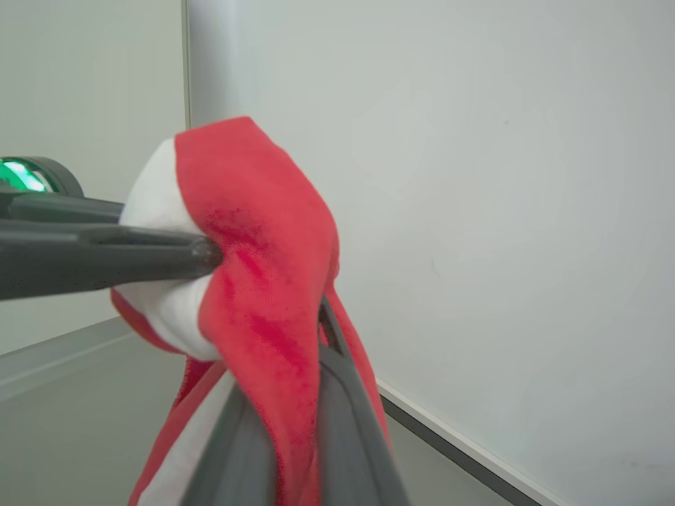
Q1. the depth at pixel 131,62? (Unit: meters)
A1. 0.583 m

Q2. What's the spatial distance between pixel 580,297 and pixel 569,468? (Unit: meters)
A2. 0.284 m

Q3. Depth comparison between pixel 667,44 and pixel 414,152: which is farther?
A3. pixel 414,152

